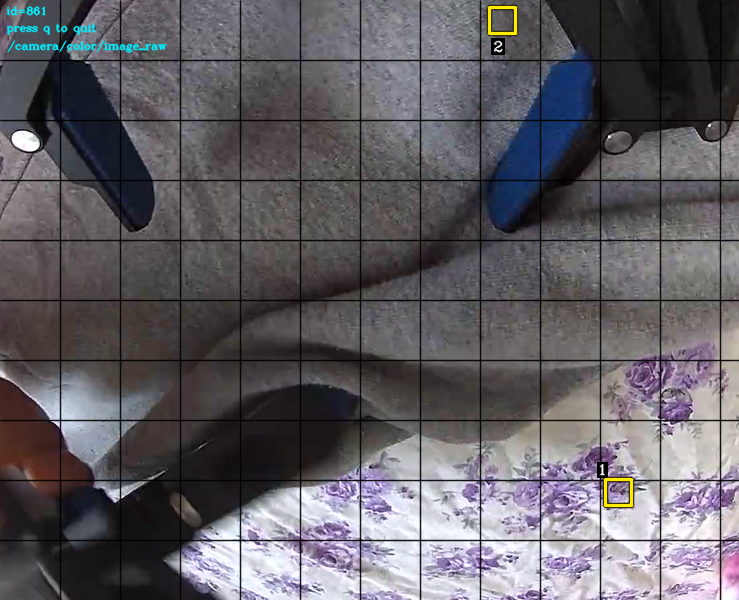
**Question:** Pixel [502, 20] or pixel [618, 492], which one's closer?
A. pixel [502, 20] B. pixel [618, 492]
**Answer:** A. pixel [502, 20]

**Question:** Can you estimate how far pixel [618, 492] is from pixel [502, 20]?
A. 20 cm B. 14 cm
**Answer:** A. 20 cm

